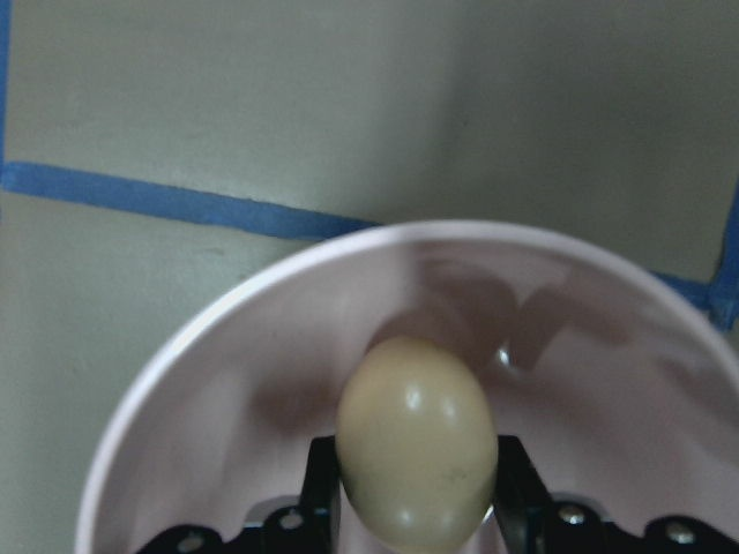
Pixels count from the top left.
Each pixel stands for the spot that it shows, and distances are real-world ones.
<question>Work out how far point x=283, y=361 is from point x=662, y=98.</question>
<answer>14.1 cm</answer>
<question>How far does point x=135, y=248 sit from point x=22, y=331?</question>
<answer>4.5 cm</answer>
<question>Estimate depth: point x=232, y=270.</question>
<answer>16.8 cm</answer>
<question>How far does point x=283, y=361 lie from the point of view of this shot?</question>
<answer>15.3 cm</answer>
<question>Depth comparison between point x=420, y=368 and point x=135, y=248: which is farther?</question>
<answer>point x=135, y=248</answer>
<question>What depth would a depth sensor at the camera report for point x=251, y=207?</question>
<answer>16.4 cm</answer>
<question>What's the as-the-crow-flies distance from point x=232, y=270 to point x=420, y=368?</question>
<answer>6.8 cm</answer>
